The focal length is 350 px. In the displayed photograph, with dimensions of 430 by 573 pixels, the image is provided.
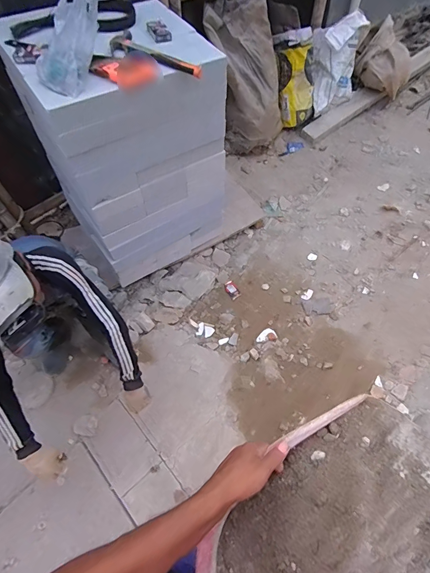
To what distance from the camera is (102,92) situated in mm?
1057

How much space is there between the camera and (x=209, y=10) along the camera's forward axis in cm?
201.1

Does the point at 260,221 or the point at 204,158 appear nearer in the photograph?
the point at 204,158

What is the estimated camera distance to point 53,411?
153.1 centimetres

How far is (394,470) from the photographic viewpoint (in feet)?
1.676

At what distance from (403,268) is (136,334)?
58.36 inches

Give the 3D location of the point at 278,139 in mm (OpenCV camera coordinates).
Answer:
(468, -1079, 2532)

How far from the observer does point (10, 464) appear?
56.76 inches

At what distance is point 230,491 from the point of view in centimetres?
46.4

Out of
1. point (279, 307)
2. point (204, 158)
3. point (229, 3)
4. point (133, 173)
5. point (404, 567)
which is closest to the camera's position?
point (404, 567)

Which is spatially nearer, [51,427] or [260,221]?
[51,427]

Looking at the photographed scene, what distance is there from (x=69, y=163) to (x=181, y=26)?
684 millimetres

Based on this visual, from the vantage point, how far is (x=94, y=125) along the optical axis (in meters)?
1.119

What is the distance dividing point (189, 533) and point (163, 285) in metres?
1.480

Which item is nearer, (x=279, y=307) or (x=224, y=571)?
(x=224, y=571)

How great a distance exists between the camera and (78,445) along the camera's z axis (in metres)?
1.463

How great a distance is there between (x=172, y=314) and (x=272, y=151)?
1434 millimetres

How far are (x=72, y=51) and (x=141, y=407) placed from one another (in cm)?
116.5

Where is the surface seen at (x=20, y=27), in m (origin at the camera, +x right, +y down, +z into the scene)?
(-0.691, -0.922, 1.284)

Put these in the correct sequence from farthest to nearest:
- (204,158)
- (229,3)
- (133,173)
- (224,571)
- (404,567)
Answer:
(229,3)
(204,158)
(133,173)
(224,571)
(404,567)

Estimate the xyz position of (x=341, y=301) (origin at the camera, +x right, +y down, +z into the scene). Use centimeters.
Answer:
(67.0, 8.2, 180.3)

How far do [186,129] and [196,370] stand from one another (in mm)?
1027

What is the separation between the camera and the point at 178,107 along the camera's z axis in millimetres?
1250
